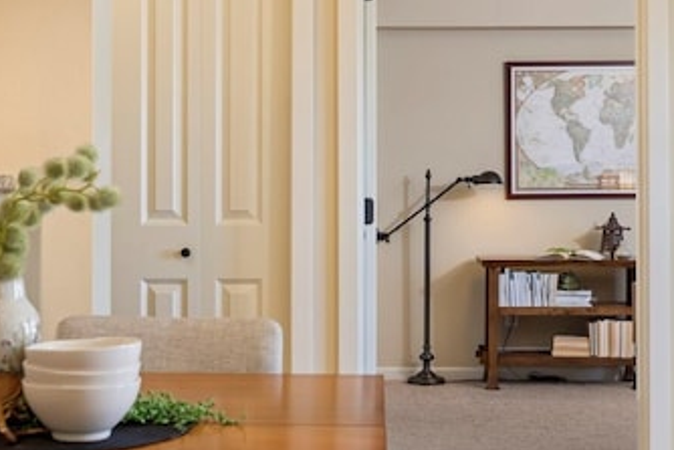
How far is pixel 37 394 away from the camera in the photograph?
1.24 metres

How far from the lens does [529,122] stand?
562 cm

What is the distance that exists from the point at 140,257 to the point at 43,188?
1.78 meters

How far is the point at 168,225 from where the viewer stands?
3.06 metres

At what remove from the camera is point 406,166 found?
18.7 ft

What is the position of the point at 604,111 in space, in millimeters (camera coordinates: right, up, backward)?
(1511, 639, -5590)

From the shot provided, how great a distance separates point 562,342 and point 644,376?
250cm

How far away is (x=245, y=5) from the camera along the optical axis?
9.86ft

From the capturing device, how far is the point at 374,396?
155cm

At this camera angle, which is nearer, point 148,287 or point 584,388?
point 148,287

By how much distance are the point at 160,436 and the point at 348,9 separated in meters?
1.84

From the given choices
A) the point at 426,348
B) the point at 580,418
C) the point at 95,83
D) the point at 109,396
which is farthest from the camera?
the point at 426,348

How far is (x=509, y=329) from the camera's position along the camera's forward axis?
5633 millimetres

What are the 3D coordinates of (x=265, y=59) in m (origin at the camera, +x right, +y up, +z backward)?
(-0.21, 0.50, -3.00)

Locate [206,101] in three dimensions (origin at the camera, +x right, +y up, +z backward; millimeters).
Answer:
(-393, 374, -3041)

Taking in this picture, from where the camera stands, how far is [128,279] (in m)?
3.07

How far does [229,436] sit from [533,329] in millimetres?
4538

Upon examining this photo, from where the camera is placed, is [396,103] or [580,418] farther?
[396,103]

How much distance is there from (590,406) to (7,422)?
3.92 meters

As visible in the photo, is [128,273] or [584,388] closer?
[128,273]

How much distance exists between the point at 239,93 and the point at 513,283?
275cm

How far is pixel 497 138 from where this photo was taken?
18.6 ft

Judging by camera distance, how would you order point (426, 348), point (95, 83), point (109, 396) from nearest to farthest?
point (109, 396) → point (95, 83) → point (426, 348)
